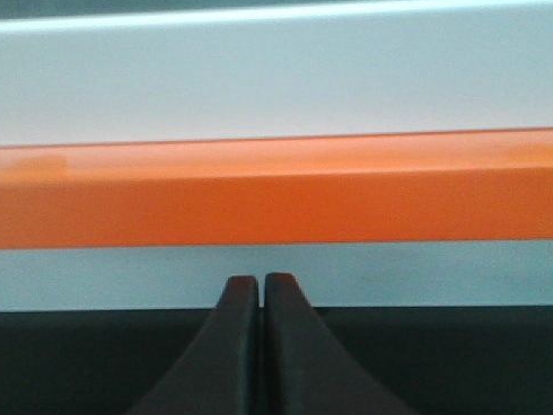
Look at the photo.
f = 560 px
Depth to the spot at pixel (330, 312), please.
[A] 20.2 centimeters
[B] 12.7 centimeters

A

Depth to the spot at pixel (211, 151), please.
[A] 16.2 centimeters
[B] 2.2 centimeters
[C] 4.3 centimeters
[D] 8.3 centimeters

A

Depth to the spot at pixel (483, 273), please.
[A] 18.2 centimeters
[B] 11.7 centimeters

A

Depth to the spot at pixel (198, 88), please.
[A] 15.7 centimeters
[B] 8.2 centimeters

A

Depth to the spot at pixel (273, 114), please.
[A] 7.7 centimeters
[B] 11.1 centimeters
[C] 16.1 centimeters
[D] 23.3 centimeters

C

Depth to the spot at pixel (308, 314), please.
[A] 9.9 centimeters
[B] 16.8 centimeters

A

